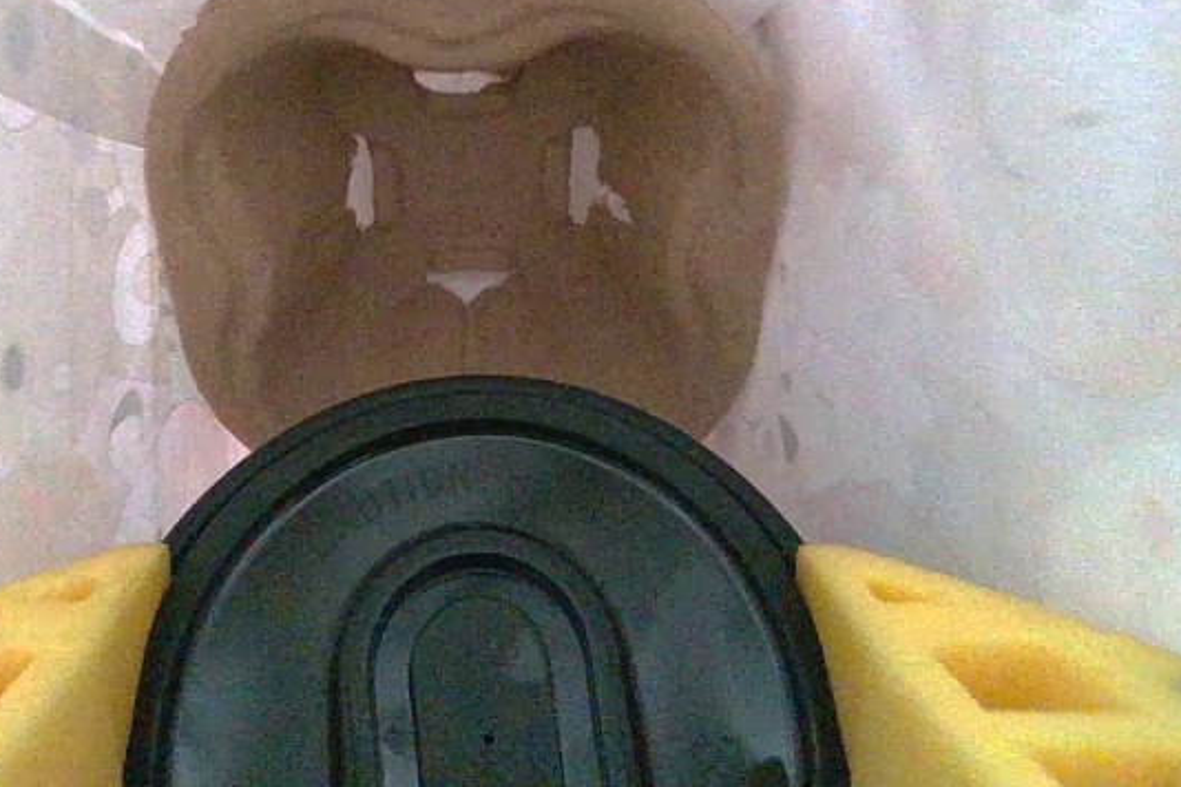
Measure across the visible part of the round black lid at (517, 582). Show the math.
True size: about 6.1 cm
Endpoints: (173, 582), (792, 582)
Size in pixels = 792 - 173 = 619 px
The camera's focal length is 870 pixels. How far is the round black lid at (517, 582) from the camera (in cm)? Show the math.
Depth = focal length * true size / size in pixels = 870 * 6.1 / 619 = 8.6 cm
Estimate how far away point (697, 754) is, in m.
0.078
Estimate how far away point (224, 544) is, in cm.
8.6
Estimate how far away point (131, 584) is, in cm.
8.3
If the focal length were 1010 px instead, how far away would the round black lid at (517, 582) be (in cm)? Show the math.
Depth = focal length * true size / size in pixels = 1010 * 6.1 / 619 = 10.0 cm
